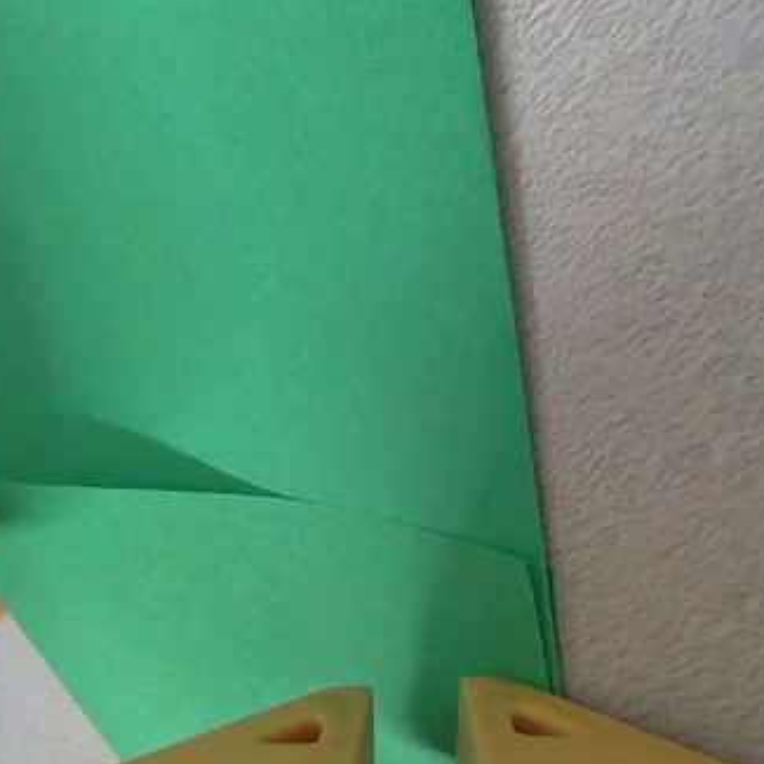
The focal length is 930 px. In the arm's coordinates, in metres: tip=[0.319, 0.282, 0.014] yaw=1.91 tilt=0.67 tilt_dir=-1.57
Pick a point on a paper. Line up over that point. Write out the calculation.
Paper: pixel (215, 283)
Spot straight below the gripper: (431, 716)
Gap right in the picture ~ -0.026 m
Gap up in the picture ~ 0.042 m
Picture right, in the arm's axes = (cos(yaw), sin(yaw)) = (cos(1.91), sin(1.91)) = (-0.333, 0.943)
Picture up, in the arm's axes = (-sin(yaw), cos(yaw)) = (-0.943, -0.333)
Move = gap right * picture right + gap up * picture up = -0.026 * (-0.333, 0.943) + 0.042 * (-0.943, -0.333) = (-0.031, -0.039) m
New position = tip + move = (0.319, 0.282) + (-0.031, -0.039) = (0.288, 0.243) m
Distance to move = sqrt((-0.031)**2 + (-0.039)**2) = 0.050 m
Already lined up (within 0.02 m)? 0.050 >= 0.02, so no
